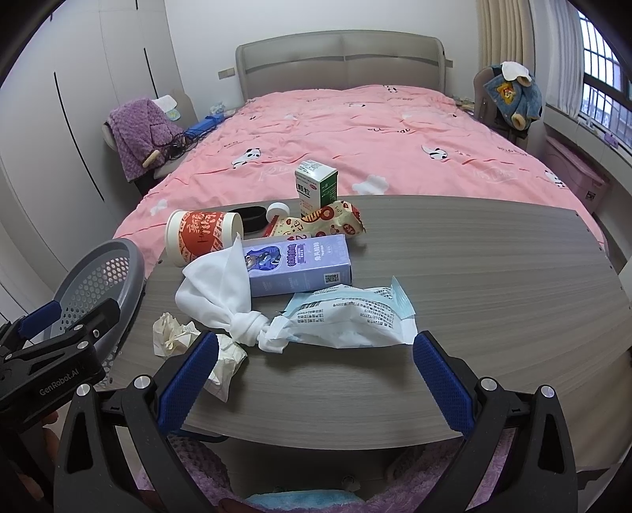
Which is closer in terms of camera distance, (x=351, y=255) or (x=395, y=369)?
(x=395, y=369)

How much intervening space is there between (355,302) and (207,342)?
10.4cm

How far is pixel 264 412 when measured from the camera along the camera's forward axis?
0.540 feet

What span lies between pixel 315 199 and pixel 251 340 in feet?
0.517

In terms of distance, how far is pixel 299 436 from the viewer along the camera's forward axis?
15.0 centimetres

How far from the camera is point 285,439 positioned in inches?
5.87

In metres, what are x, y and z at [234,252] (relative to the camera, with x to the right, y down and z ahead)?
(-0.078, -0.011, 0.223)

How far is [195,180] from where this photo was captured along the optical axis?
62.4 centimetres

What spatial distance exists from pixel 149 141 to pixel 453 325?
1503 millimetres

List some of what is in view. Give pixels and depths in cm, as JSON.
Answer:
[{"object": "grey wooden table", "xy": [494, 284], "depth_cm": 21.4}, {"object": "snack wrapper", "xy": [324, 223], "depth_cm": 26.2}, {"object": "tipped red-and-white paper cup", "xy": [200, 236], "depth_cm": 24.2}, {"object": "knotted white cloth", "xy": [221, 296], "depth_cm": 20.6}, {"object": "purple box", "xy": [300, 264], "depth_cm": 22.2}, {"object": "small green-and-white carton", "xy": [316, 189], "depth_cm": 24.3}]

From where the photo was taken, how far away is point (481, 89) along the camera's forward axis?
1.050m

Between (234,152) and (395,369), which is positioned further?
(234,152)

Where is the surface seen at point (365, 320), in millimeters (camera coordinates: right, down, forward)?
(34, 39, 161)

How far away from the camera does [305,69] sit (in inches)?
61.87

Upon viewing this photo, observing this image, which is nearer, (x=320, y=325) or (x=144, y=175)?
(x=320, y=325)

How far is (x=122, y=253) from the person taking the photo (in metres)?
0.330

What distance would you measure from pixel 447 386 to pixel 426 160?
610mm

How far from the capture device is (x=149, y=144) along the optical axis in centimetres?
97.6
